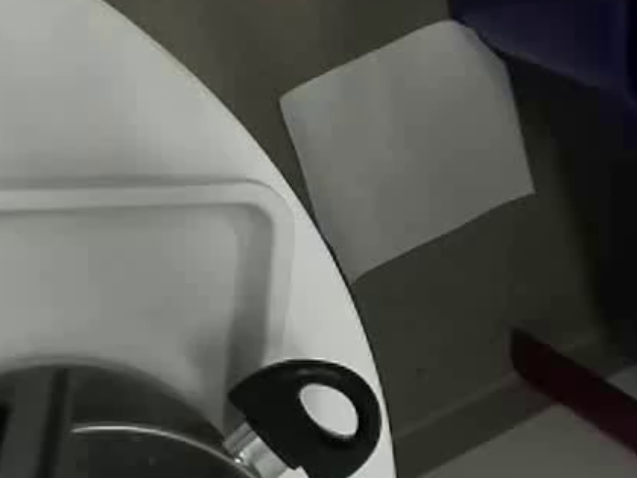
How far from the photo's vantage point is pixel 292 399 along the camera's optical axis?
562 millimetres

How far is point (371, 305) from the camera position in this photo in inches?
62.00

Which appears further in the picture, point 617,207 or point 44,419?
point 617,207

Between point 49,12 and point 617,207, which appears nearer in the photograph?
point 49,12

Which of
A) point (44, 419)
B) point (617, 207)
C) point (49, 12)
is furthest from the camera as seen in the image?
point (617, 207)

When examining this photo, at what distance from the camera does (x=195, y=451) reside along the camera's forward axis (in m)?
0.55

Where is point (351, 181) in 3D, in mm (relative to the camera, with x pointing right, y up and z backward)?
(41, 75, -1505)

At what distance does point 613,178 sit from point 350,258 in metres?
0.42

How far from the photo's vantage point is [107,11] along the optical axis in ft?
1.85

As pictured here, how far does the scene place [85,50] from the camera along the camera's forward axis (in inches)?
22.23

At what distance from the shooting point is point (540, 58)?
51.91 inches

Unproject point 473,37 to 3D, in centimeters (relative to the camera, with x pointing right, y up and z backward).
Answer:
(19.8, 26.3, -152.2)

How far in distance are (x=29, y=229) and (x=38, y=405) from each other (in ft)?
1.49

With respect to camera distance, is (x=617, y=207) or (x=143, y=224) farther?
(x=617, y=207)

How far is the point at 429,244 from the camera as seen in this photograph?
1.59 meters

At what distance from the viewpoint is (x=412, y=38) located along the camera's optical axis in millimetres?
1487

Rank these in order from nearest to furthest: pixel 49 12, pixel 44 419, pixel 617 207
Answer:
1. pixel 44 419
2. pixel 49 12
3. pixel 617 207

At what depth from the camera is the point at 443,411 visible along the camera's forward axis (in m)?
1.68

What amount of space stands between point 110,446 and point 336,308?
0.17 m

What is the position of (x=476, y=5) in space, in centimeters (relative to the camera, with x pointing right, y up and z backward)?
(19.0, 28.8, -143.9)

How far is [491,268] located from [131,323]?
1.08m

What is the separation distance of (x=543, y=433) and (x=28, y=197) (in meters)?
1.20

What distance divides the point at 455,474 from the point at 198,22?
2.343ft
